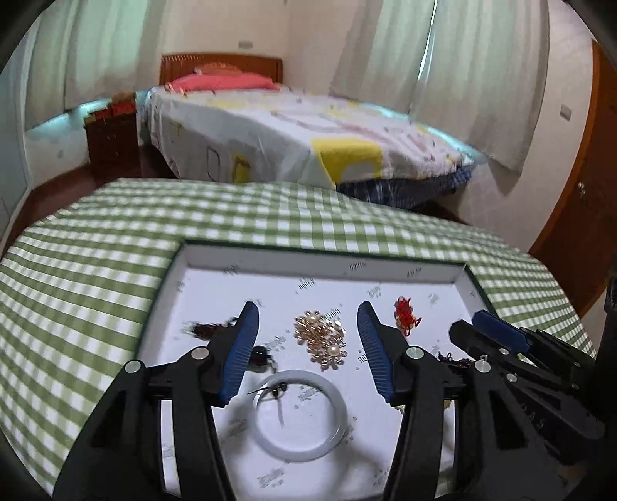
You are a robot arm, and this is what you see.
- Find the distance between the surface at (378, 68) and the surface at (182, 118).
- 4.8 ft or so.
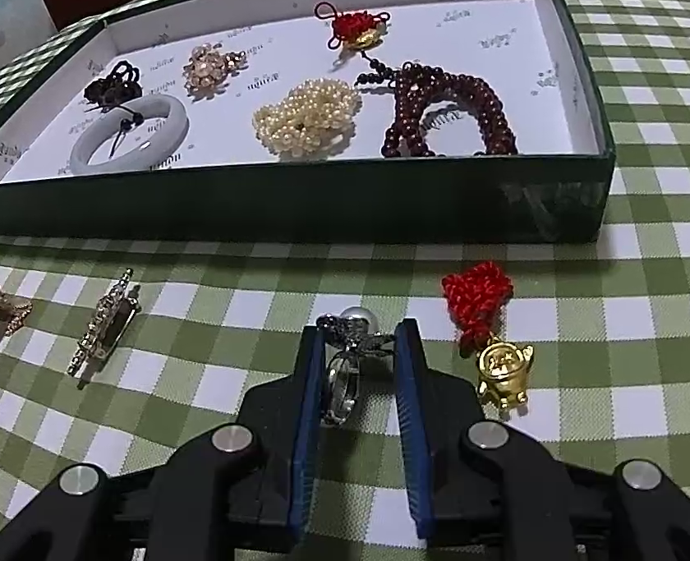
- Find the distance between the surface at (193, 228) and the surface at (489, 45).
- 0.6 ft or so.
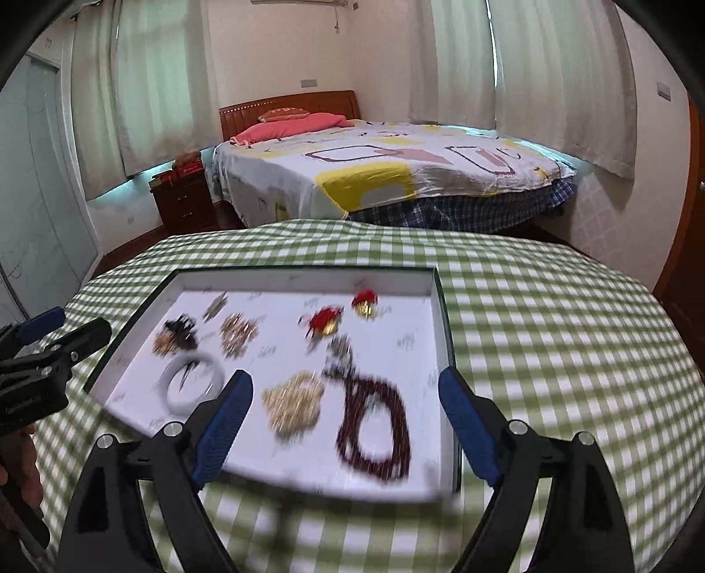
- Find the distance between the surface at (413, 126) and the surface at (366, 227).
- 5.2 ft or so.
